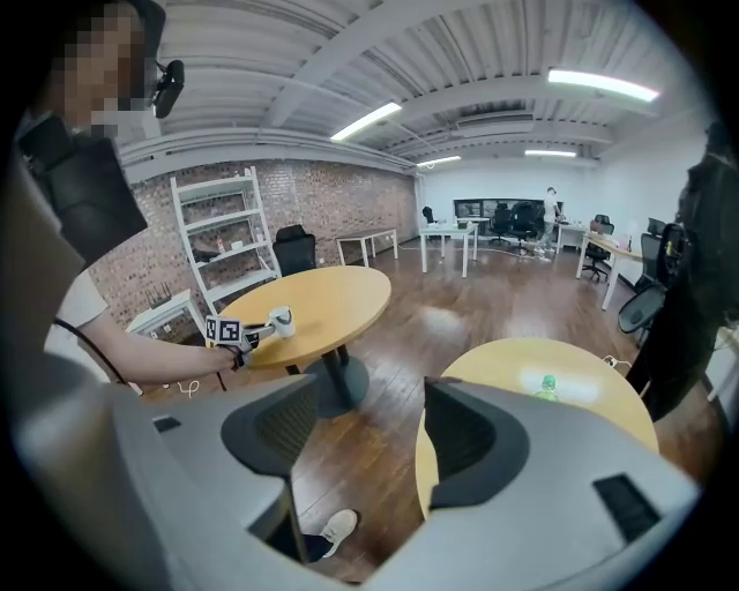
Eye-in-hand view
how far away is the spot at pixel (520, 274) from the camera in this shot 2.32 metres
Is the spot at pixel (394, 419) set back farther from the camera than the spot at pixel (502, 306)? Yes or no? No
Is the spot at pixel (528, 247) set back farther from the camera than the spot at pixel (377, 327)? Yes or no? Yes
How long would a straight line from the spot at pixel (502, 306) to the spot at pixel (377, 327) be? 1.43 metres
Distance from camera to the spot at pixel (512, 188): does it exceed 7.7 metres? Yes or no? No
